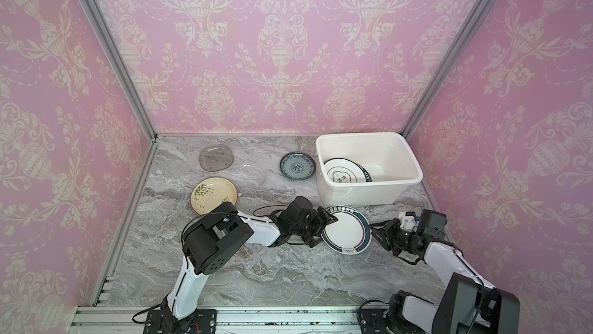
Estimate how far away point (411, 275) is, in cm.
84.4
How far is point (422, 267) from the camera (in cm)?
85.7
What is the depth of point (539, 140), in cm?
67.4
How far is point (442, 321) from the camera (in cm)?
44.8
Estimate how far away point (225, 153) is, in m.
1.167
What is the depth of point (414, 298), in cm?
63.4
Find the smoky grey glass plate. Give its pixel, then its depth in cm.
(212, 158), 115.6 cm
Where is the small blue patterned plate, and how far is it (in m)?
(297, 165), 1.122 m
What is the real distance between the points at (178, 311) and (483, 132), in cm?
102.8
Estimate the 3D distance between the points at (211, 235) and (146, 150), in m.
0.864
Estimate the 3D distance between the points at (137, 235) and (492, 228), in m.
1.151
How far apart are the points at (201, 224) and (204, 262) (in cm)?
7.7
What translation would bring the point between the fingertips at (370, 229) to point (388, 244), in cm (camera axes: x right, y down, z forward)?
1.7, 2.3, -9.1
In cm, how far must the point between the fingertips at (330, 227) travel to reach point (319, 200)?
13.5
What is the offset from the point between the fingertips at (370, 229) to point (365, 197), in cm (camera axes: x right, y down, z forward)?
2.2, -9.1, 10.2
